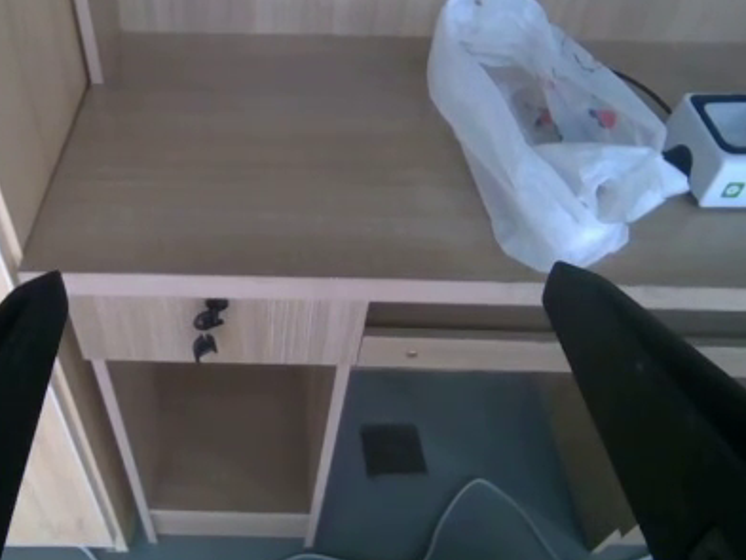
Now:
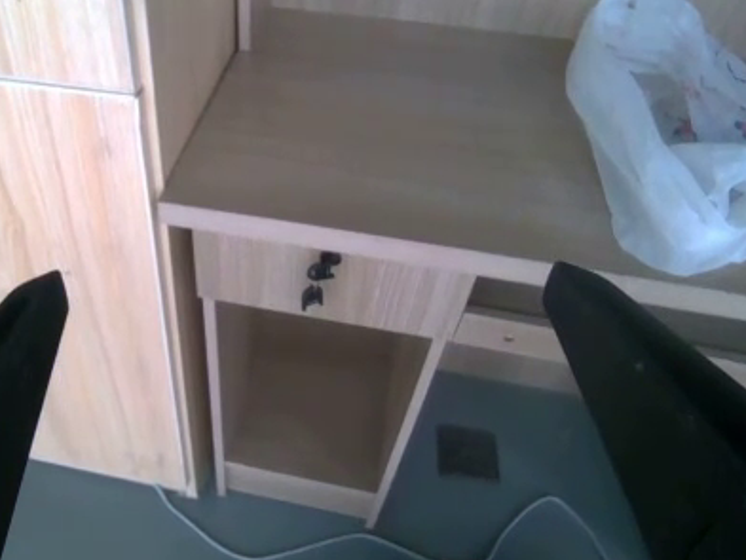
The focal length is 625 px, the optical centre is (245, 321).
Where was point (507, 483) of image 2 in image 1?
[434, 473]
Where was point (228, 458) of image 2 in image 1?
[153, 506]
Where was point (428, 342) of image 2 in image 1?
[332, 369]
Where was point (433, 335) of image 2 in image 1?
[336, 362]
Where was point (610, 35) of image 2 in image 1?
[462, 33]
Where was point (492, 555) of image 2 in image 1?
[430, 550]
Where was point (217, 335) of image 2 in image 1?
[114, 393]
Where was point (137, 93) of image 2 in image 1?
out of view
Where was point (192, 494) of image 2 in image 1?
[121, 548]
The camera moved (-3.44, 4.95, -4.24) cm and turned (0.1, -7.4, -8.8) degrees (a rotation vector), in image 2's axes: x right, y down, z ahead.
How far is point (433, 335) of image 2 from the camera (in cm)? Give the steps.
Match in image 1: (336, 362)
Lens distortion: small
Without the rotation = (336, 362) rotated by (-0.1, 7.4, 8.8) degrees = (412, 384)
Disparity in y = 384 − 335 = 49 px
Pixels from centre = 384 − 321 = 63 px
Depth = (focal length × move down − pixels from centre × move ahead) / disparity = (625 × 4.95 − 63 × (-4.24)) / 49 = (3093.75 − (-267.12)) / 49 = 3360.87 / 49 = 68.6 cm
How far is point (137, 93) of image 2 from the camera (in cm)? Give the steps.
Match in image 1: out of view, so can't triangulate
Depth ≈ 53.5 cm
